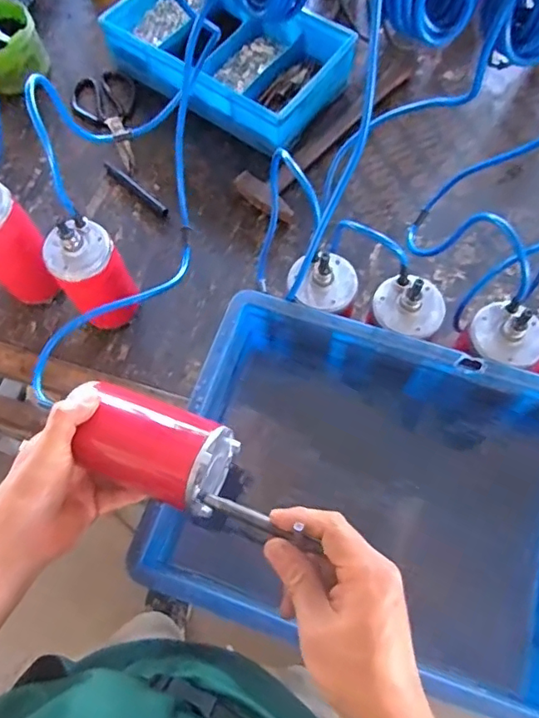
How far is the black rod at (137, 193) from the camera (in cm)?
78.0
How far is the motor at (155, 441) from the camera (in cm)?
44.9
